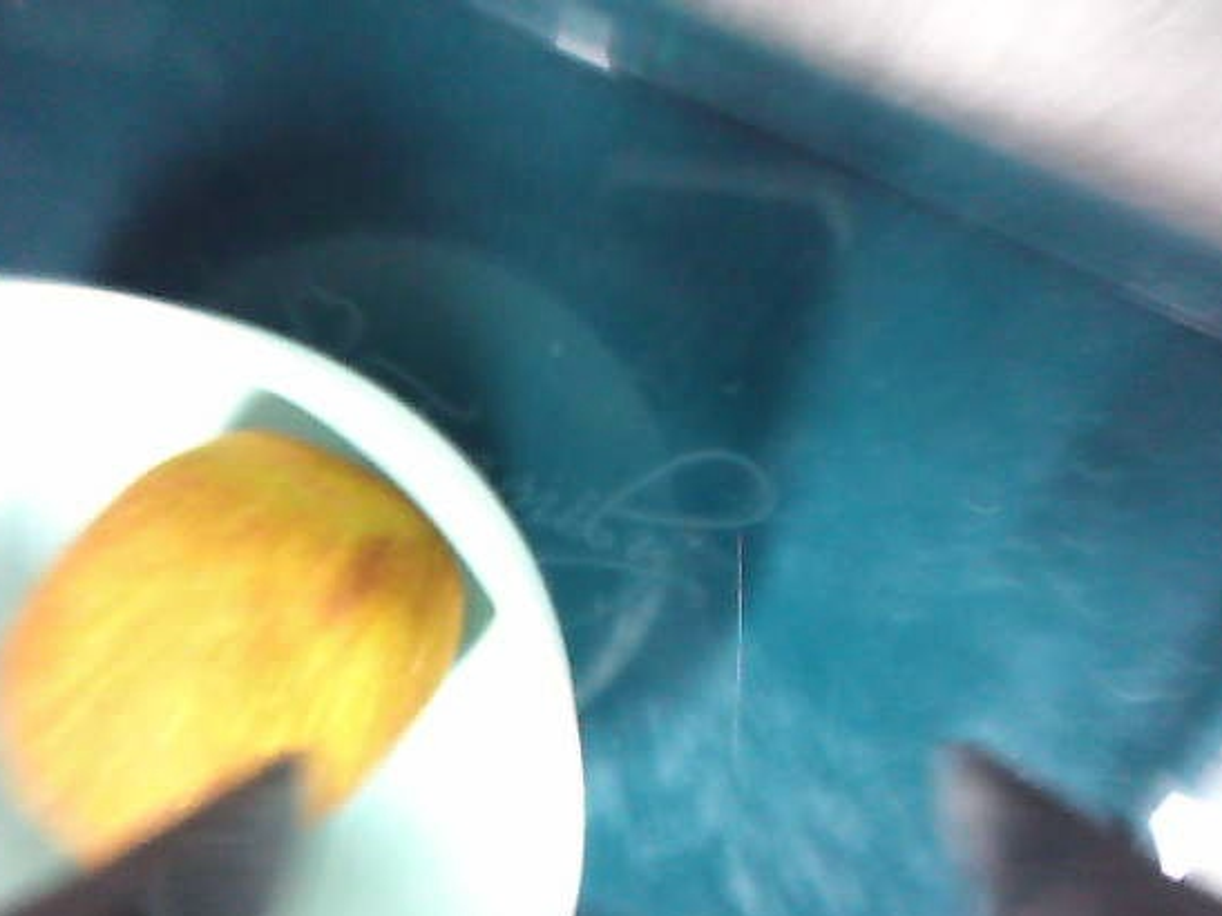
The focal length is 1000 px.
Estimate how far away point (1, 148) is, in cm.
15.0
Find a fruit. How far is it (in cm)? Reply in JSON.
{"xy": [258, 608], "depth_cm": 12.2}
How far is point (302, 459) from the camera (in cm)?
11.9
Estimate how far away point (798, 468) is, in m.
0.16
